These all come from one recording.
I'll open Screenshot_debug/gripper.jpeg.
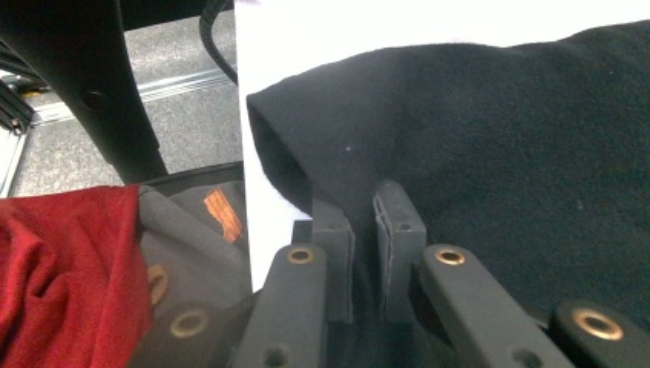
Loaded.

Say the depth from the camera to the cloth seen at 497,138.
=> 15.0 cm
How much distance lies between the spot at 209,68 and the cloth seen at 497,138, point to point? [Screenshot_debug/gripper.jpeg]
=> 129.3 cm
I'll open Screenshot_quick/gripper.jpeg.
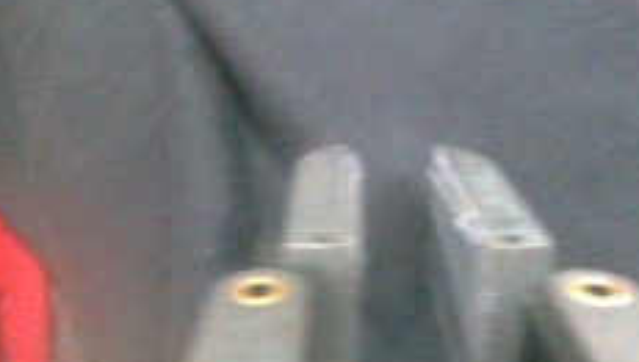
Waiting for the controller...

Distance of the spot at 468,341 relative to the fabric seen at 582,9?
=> 9.8 cm
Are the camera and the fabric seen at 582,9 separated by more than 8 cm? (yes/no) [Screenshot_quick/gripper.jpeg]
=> yes
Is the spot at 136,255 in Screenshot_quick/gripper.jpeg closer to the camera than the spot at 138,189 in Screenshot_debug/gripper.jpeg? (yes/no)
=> yes
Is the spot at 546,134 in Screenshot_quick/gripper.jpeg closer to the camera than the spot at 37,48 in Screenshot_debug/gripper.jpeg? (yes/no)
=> yes
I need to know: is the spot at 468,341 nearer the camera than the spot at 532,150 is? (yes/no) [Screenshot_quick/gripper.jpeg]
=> yes
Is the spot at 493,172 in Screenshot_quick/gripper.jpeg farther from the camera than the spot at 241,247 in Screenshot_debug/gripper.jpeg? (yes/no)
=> no
